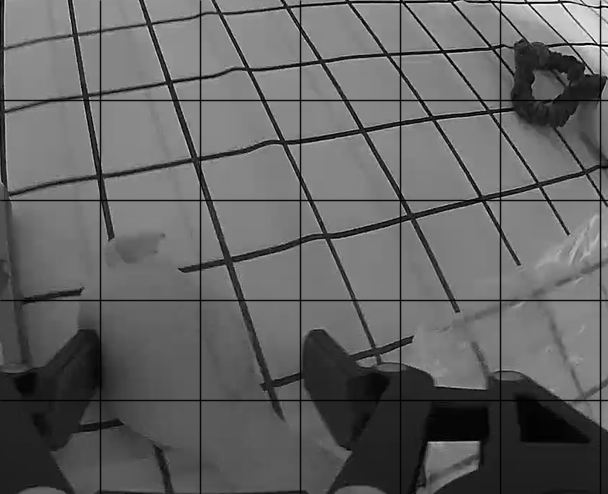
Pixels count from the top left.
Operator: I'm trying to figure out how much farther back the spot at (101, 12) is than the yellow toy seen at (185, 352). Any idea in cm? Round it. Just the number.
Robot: 11
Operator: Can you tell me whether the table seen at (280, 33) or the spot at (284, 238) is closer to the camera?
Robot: spot at (284, 238)
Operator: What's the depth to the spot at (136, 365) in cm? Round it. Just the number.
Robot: 14
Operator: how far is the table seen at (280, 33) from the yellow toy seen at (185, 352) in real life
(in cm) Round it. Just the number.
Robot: 19
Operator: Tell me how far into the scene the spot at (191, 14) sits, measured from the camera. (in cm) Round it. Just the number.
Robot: 26
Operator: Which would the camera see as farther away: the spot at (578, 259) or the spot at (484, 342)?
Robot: spot at (578, 259)
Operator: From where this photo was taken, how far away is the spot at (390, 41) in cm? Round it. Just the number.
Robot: 28
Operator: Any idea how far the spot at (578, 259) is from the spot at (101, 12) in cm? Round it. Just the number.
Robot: 26
